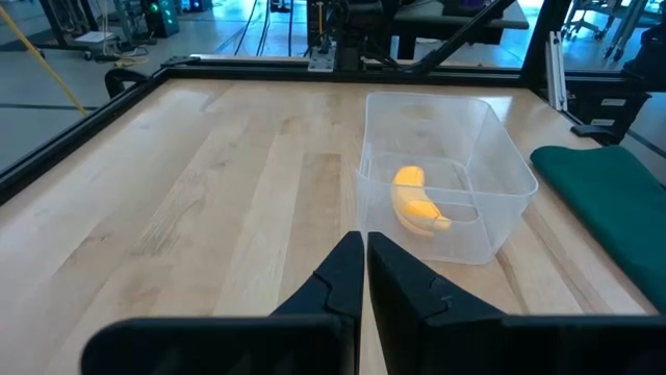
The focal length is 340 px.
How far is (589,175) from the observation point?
14.79 inches

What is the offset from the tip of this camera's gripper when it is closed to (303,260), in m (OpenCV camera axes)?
(-0.038, 0.041, 0.181)

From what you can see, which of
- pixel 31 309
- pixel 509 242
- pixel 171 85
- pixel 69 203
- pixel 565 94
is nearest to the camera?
pixel 31 309

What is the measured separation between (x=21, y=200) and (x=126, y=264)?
173 mm

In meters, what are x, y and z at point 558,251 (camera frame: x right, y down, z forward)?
(0.203, 0.055, 0.304)

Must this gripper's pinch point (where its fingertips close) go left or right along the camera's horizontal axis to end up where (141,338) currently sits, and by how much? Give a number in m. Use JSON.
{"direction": "left", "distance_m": 0.031}

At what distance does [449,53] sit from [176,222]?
1.867ft

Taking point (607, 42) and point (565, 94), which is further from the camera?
point (607, 42)

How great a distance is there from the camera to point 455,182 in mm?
391

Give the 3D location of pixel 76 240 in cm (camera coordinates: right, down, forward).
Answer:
(-23.6, 4.5, 30.3)

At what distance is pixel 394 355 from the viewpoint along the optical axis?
0.252 feet

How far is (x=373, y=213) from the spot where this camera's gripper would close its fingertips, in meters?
0.177

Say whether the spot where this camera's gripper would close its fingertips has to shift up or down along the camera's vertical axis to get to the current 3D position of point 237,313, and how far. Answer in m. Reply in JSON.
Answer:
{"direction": "down", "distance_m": 0.071}

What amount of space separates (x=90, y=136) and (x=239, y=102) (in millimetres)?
221

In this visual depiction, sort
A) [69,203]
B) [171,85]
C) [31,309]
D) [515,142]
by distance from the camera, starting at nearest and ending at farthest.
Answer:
[31,309] → [69,203] → [515,142] → [171,85]

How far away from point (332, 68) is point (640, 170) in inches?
19.95

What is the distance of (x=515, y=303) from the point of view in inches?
10.16

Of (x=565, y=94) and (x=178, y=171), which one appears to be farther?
(x=565, y=94)

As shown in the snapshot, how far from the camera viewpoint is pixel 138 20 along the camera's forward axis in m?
4.035

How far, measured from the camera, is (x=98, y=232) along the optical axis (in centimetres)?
31.1

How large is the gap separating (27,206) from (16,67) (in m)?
4.302

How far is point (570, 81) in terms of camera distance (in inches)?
25.54

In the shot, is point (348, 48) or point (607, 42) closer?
point (348, 48)

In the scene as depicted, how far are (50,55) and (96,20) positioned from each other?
0.622 m

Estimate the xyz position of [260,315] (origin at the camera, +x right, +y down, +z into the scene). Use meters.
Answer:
(-0.055, 0.091, 0.246)

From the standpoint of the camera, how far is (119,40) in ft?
11.996

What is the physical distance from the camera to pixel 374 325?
0.243m
